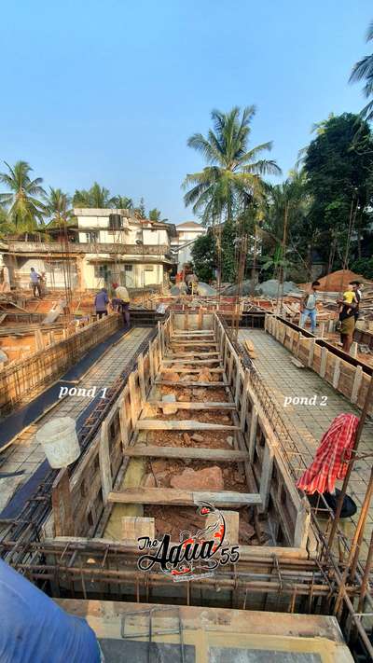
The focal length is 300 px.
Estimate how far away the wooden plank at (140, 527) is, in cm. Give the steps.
Endpoints: (121, 529), (155, 528)
Physical size ≈ 31.4 cm
Apparent size = √((155 − 121)² + (529 − 528)²) = 34 px
Depth = focal length × physical size / apparent size = 300 × 31.4 / 34 = 277.1 cm
